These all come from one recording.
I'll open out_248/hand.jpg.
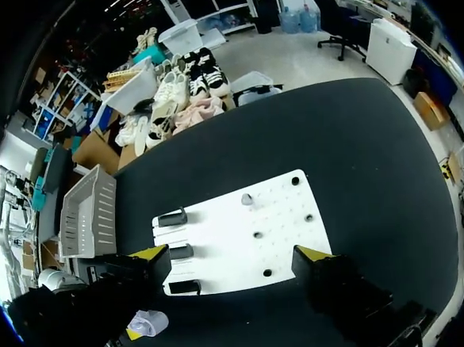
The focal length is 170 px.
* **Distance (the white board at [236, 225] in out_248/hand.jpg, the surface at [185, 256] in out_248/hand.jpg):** 10.0cm
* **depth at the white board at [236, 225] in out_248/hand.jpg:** 25.3cm
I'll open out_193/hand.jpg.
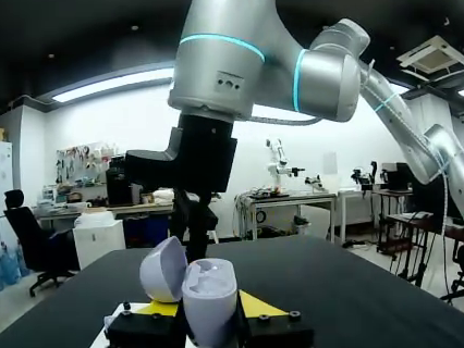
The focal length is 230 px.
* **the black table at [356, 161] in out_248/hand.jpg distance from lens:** 23.5cm
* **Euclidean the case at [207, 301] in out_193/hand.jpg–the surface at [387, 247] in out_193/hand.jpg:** 295.2cm
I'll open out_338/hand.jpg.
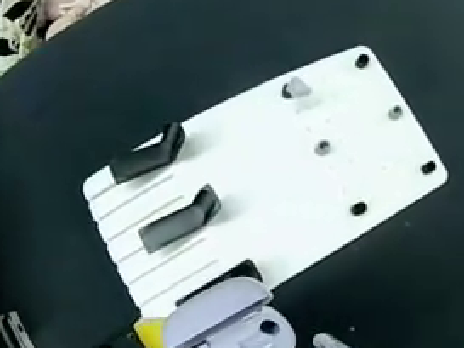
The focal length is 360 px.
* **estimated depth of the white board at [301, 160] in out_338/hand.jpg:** 30.0cm
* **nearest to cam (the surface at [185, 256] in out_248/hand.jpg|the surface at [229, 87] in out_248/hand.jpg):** The surface at [185, 256] in out_248/hand.jpg
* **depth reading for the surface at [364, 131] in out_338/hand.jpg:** 30.4cm
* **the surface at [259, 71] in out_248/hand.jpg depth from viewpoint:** 155.0cm
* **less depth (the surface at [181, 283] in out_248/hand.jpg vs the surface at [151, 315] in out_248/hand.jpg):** The surface at [151, 315] in out_248/hand.jpg
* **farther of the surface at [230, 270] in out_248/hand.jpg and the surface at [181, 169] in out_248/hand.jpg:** The surface at [181, 169] in out_248/hand.jpg
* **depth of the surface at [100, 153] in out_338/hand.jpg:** 31.9cm
